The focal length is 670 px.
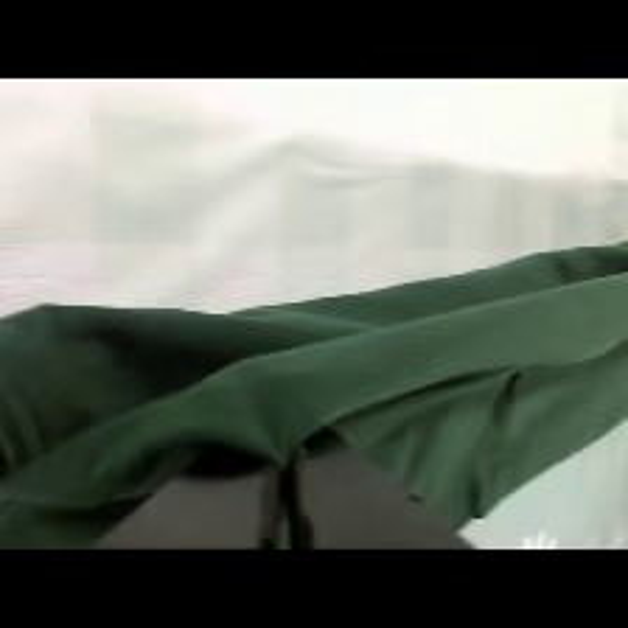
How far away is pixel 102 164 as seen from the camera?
0.668 feet

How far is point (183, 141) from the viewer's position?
223mm

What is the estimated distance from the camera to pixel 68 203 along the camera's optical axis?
0.197m

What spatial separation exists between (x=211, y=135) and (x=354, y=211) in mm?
78

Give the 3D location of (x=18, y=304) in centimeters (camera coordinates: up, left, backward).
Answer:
(0.6, 7.7, -19.0)

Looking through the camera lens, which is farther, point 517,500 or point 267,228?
point 517,500

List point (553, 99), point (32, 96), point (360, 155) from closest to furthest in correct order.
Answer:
point (32, 96) → point (360, 155) → point (553, 99)

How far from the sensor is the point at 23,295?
0.624 ft

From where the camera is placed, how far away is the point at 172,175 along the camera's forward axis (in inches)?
8.70

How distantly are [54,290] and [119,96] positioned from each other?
2.46 inches

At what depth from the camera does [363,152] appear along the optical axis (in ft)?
0.935

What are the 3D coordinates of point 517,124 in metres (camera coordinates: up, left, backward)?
(0.110, -0.123, -0.370)

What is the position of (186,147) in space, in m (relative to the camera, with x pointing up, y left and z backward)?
(0.059, 0.035, -0.224)

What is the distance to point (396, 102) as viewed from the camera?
11.69 inches

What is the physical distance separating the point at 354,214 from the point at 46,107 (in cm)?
13.5

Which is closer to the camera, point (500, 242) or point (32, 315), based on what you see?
point (32, 315)

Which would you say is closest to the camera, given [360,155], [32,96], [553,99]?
[32,96]

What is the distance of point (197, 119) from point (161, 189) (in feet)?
0.093

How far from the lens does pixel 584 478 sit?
0.497 meters

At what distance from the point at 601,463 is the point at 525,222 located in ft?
0.766

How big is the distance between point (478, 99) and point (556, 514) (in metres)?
0.294

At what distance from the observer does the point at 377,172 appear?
0.958 ft

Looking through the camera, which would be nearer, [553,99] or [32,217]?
[32,217]
